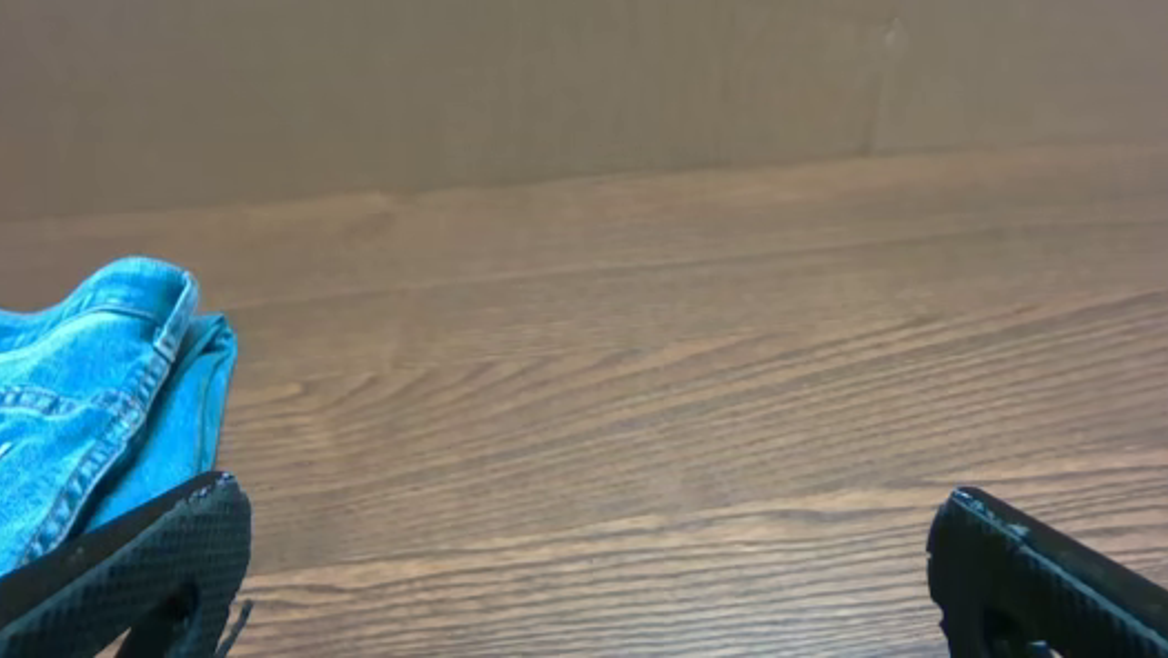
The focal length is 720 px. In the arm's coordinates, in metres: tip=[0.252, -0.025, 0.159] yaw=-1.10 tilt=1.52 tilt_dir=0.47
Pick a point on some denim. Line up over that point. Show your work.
Denim: pixel (52, 405)
Spot straight below the gripper: below the picture
Gap right in the picture ≈ -0.230 m
Gap up in the picture ≈ 0.167 m
Picture right, in the arm's axes = (cos(yaw), sin(yaw)) = (cos(-1.10), sin(-1.10)) = (0.454, -0.891)
Picture up, in the arm's axes = (-sin(yaw), cos(yaw)) = (0.891, 0.454)
Move = gap right × picture right + gap up × picture up = -0.230 × (0.454, -0.891) + 0.167 × (0.891, 0.454) = (0.044, 0.281) m
Goal = tip + move = (0.252, -0.025) + (0.044, 0.281) = (0.296, 0.256) m
Distance to move = √(0.044² + 0.281²) = 0.284 m
Lined up before moving (within 0.02 m)? 0.284 ≥ 0.02, so no
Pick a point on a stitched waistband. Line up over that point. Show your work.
Stitched waistband: pixel (141, 287)
Spot straight below the gripper: below the picture
Gap right in the picture ≈ -0.223 m
Gap up in the picture ≈ 0.232 m
Picture right, in the arm's axes = (cos(yaw), sin(yaw)) = (cos(-1.10), sin(-1.10)) = (0.454, -0.891)
Picture up, in the arm's axes = (-sin(yaw), cos(yaw)) = (0.891, 0.454)
Move = gap right × picture right + gap up × picture up = -0.223 × (0.454, -0.891) + 0.232 × (0.891, 0.454) = (0.105, 0.304) m
Goal = tip + move = (0.252, -0.025) + (0.105, 0.304) = (0.357, 0.279) m
Distance to move = √(0.105² + 0.304²) = 0.322 m
Lined up before moving (within 0.02 m)? 0.322 ≥ 0.02, so no
